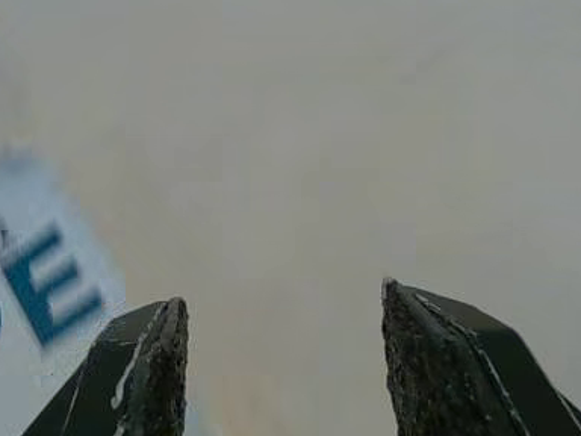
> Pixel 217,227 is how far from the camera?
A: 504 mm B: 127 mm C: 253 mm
C
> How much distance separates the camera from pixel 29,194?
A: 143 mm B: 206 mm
B
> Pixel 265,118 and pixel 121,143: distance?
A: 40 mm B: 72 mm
B
